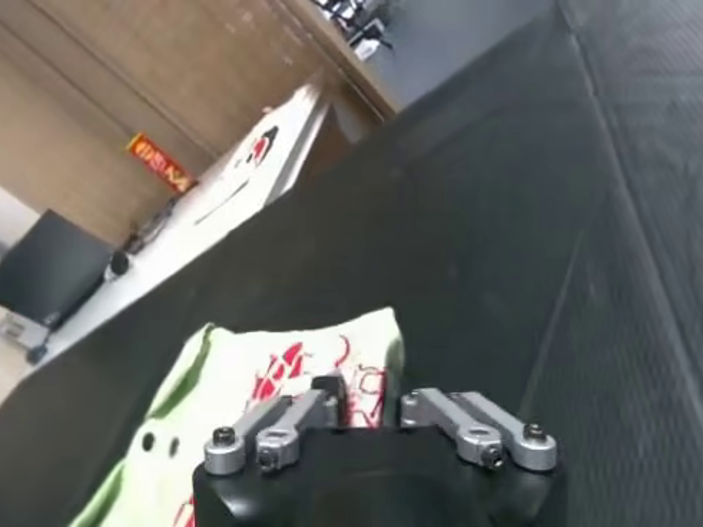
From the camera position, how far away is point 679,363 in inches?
6.69

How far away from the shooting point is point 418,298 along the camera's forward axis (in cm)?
29.9

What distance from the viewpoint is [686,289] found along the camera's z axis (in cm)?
18.5

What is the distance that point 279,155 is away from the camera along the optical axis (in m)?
0.866

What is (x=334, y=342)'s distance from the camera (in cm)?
26.3

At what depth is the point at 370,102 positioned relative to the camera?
1.088 meters

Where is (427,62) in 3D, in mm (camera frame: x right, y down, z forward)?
(508, -1350, 3194)

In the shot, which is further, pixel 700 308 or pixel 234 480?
pixel 700 308

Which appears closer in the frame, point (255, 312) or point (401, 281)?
point (401, 281)

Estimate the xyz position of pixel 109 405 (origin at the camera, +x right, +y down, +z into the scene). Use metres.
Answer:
(-0.319, 0.188, 0.607)

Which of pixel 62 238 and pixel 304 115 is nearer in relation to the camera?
pixel 304 115

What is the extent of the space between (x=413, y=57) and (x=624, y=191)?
11.795 feet

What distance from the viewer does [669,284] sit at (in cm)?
19.1

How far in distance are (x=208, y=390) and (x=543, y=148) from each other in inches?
10.51

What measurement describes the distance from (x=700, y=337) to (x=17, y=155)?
83.50 inches

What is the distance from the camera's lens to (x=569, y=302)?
0.219 m

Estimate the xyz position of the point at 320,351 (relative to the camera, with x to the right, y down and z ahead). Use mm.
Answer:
(-18, 50, 265)

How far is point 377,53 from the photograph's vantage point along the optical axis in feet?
14.015

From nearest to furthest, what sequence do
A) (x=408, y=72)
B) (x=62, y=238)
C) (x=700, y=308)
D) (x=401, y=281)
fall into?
(x=700, y=308)
(x=401, y=281)
(x=62, y=238)
(x=408, y=72)

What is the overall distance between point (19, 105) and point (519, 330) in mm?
2032

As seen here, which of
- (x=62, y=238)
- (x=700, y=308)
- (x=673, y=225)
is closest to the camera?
(x=700, y=308)

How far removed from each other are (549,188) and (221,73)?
4.264ft

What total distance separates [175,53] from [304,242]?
112.0cm
